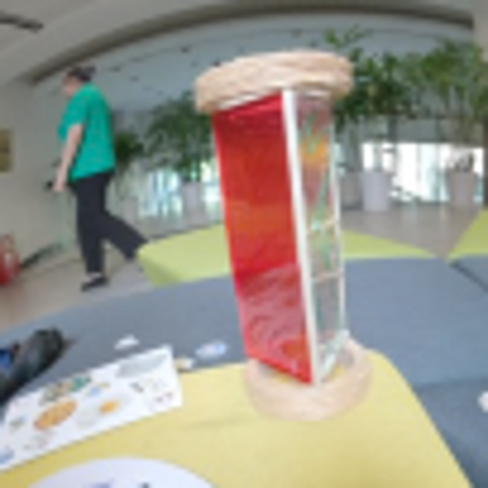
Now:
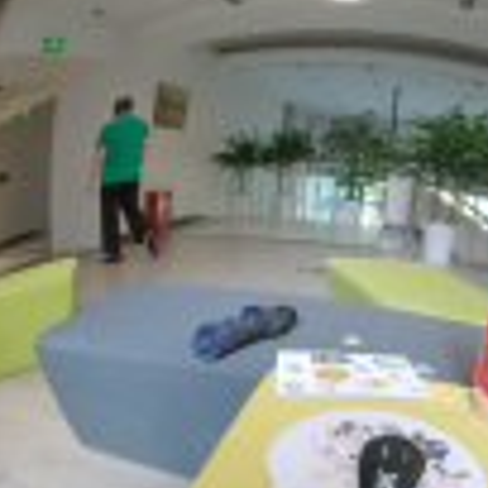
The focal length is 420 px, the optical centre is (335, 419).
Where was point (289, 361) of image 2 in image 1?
[16, 414]
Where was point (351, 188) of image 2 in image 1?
[188, 172]
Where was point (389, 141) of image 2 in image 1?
hidden
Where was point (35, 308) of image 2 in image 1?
out of view
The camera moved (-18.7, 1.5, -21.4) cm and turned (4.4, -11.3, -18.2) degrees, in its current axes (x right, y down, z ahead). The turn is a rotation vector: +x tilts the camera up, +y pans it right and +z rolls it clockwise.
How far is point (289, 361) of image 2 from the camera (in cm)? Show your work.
Same point in image 1: (16, 414)
Lens distortion: too large to triangulate
Depth ≈ 63.3 cm
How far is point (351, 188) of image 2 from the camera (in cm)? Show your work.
Same point in image 1: (188, 172)
Lens distortion: too large to triangulate
Depth ≈ 542.3 cm
